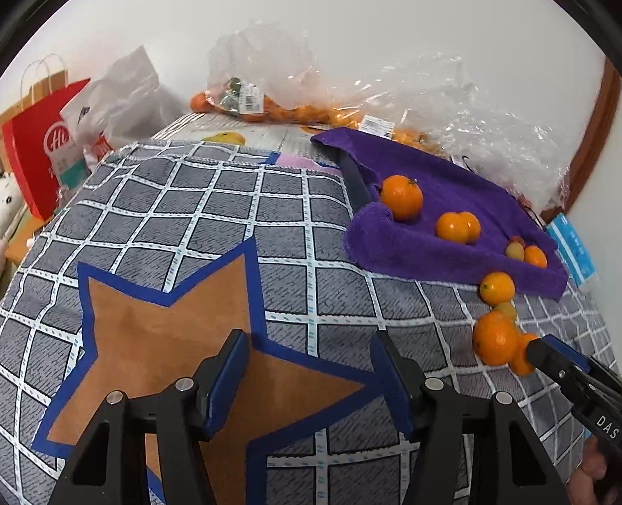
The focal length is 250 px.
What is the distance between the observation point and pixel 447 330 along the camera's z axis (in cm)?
15.0

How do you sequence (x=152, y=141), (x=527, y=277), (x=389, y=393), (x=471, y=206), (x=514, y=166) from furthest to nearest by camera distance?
(x=514, y=166), (x=471, y=206), (x=152, y=141), (x=527, y=277), (x=389, y=393)

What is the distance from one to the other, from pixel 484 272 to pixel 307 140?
0.884ft

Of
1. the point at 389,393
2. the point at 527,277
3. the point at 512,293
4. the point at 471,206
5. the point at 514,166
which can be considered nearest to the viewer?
the point at 389,393

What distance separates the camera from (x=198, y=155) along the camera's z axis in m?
0.232

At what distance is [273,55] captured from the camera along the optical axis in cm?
23.5

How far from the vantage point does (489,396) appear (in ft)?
0.378

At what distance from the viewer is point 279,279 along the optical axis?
0.150 metres

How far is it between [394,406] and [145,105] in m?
0.527

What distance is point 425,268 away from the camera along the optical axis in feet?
0.561

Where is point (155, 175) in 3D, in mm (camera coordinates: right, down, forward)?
(-144, -74, 196)

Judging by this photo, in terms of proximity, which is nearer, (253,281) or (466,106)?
(253,281)

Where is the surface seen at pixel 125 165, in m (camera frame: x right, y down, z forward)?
(-0.193, -0.095, 0.200)

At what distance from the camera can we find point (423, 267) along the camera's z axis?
0.561ft

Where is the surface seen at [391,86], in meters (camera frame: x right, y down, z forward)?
(0.140, -0.294, 0.357)

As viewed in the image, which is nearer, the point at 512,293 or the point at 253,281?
the point at 253,281

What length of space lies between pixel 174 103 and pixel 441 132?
1.773ft

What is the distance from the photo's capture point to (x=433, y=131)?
38.8 centimetres

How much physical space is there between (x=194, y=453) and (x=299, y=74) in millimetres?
347

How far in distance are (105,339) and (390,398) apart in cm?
13.7

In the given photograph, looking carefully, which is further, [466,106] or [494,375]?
[466,106]

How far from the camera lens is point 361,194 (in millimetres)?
201

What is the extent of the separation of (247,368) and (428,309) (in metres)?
0.123
